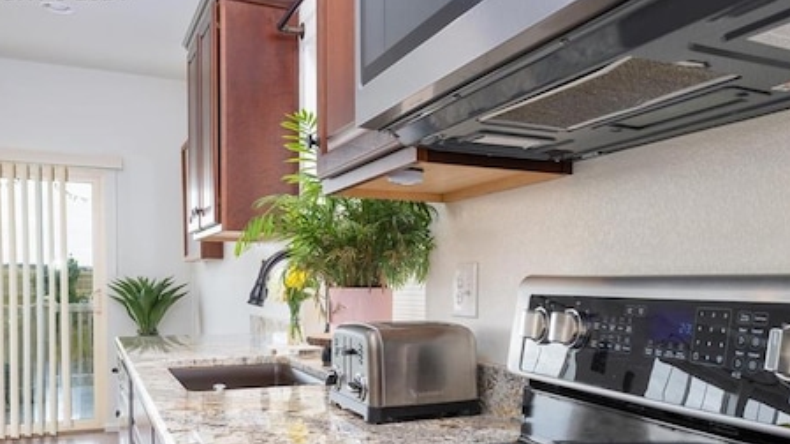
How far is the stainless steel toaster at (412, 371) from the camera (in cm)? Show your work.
Endpoints: (327, 376), (477, 375)
True size ≈ 28.0 cm
Apparent size = √((477 − 327)² + (376 − 375)²) = 150 px
Focal length ≈ 720 px
Distance from the camera = focal length × true size / apparent size = 720 × 28.0 / 150 = 134.4 cm
